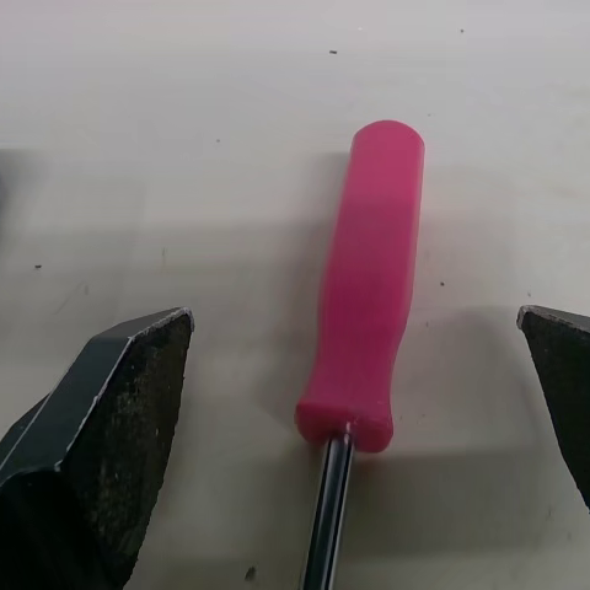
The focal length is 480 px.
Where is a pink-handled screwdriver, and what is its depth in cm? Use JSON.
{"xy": [342, 412], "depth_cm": 8.5}
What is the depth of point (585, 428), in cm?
7.8
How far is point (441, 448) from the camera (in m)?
0.097
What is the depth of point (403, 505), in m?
0.091
